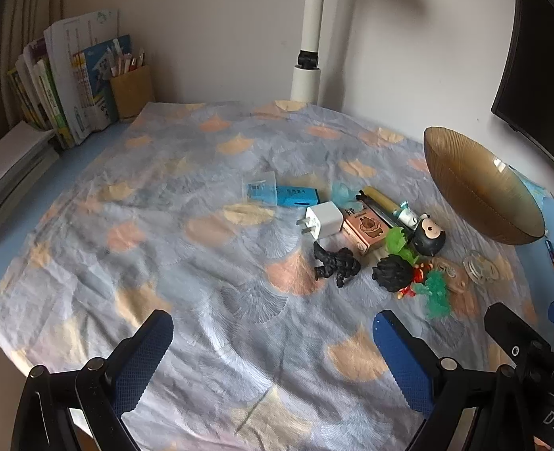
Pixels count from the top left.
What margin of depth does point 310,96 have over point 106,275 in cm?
17 centimetres.
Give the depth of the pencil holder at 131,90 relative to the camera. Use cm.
39 centimetres.
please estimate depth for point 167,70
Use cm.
43 centimetres.
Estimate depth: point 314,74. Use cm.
33 centimetres.
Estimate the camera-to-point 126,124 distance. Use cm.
42 centimetres.
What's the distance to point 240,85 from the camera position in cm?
44 centimetres.
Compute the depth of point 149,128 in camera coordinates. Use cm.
39 centimetres.
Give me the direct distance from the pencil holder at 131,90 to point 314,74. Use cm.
37 centimetres.
